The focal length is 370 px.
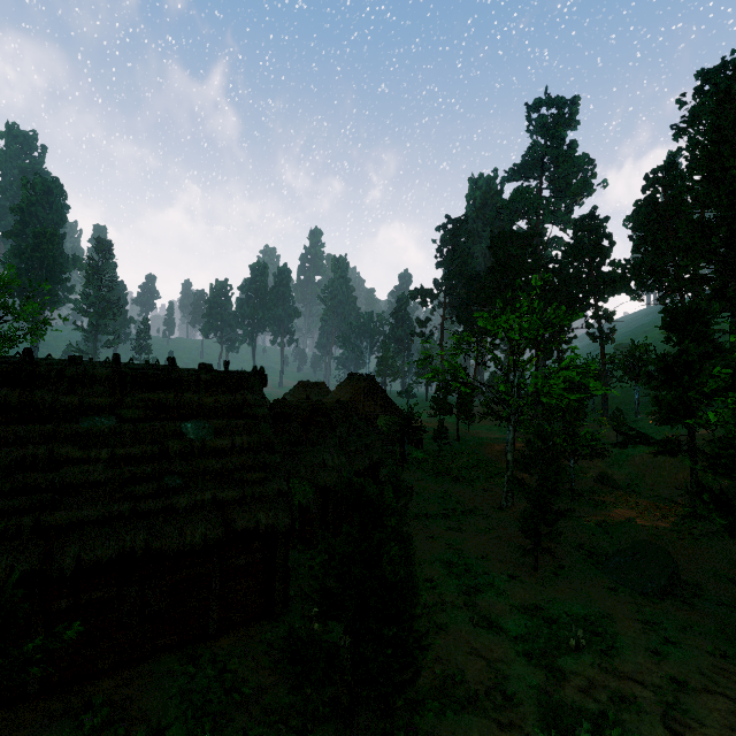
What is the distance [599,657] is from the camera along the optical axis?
37.3 ft

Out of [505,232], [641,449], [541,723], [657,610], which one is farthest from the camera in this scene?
[505,232]

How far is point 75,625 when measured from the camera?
5324mm

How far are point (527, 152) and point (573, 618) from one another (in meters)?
85.6

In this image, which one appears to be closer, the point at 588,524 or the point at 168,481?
the point at 168,481

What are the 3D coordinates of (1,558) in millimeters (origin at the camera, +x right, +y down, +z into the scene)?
(-8118, 4218, 8156)

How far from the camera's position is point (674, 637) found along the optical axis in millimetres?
12430

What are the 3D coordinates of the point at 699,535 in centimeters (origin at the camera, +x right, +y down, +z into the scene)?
(1782, 899, 1977)

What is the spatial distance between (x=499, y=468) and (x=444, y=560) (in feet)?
59.2

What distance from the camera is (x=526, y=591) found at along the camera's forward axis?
14781 mm

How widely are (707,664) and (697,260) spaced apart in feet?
127

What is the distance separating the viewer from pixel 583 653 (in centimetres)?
1151

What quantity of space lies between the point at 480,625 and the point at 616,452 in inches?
1195

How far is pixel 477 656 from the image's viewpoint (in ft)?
36.9

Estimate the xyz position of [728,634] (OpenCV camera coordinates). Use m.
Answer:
(12.38, 9.14, 12.63)

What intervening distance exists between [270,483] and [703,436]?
3751cm

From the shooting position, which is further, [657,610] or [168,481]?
[657,610]

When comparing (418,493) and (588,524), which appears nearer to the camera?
(588,524)

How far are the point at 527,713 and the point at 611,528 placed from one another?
14.2m

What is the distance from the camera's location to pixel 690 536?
1936cm

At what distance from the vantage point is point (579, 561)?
17.5 meters

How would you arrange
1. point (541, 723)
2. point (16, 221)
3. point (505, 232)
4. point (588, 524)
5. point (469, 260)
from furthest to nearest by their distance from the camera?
point (16, 221)
point (469, 260)
point (505, 232)
point (588, 524)
point (541, 723)

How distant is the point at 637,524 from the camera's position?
20.0 meters
